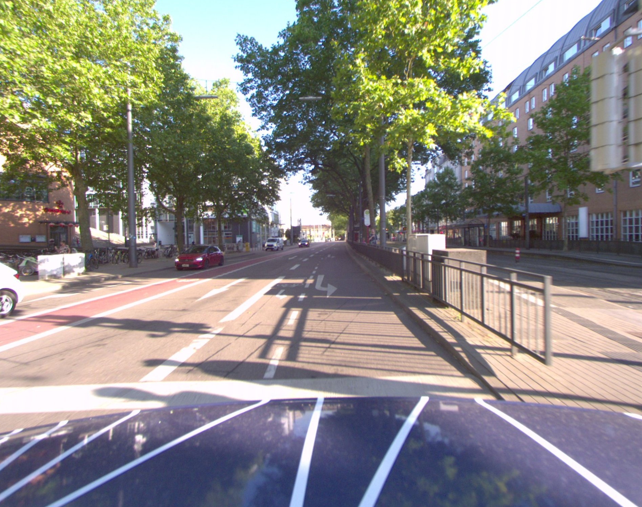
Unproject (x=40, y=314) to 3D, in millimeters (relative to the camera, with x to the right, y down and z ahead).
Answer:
(-7136, 1543, 7891)

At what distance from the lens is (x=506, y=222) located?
52.6m

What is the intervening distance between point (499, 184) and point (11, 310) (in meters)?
34.7

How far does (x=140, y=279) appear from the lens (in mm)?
14544

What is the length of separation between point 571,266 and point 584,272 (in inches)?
119

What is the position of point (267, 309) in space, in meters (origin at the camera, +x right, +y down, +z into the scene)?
(-1.27, 1.33, 7.46)

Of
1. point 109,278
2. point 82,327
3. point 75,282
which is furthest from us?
point 109,278

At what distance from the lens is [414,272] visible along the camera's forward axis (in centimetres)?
766

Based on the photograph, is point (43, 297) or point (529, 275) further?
point (529, 275)

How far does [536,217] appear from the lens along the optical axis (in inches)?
1750

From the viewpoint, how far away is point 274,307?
757 centimetres

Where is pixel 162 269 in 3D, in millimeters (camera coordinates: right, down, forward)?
(-9529, 953, 18539)

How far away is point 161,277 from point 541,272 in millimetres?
17596

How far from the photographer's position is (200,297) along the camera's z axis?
937cm

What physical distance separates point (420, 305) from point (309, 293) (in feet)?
11.8

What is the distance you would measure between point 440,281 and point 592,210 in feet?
132

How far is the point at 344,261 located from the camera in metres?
20.6

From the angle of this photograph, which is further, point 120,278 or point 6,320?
point 120,278

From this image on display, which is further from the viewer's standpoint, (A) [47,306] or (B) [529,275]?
(B) [529,275]

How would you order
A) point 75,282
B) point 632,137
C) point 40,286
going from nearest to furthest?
point 632,137 < point 40,286 < point 75,282

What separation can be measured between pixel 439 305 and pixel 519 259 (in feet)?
57.2

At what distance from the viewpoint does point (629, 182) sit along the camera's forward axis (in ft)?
10.4

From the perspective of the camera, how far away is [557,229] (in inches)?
1591
